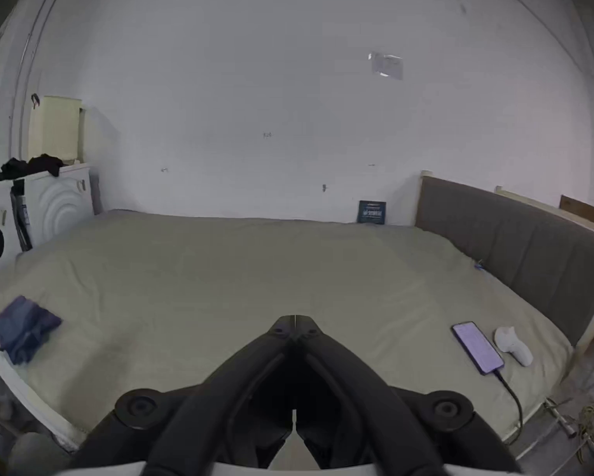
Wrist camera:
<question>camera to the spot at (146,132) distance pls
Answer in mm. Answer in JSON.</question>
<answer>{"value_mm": 1063}</answer>
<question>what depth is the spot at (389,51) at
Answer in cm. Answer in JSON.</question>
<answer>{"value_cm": 93}</answer>
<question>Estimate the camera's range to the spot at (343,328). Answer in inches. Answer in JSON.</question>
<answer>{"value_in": 18}</answer>
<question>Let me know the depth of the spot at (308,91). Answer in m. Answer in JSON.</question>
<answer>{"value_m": 1.04}</answer>
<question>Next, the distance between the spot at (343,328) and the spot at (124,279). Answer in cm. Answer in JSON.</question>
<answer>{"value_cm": 62}</answer>
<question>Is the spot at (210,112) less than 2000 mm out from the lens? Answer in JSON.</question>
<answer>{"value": true}</answer>
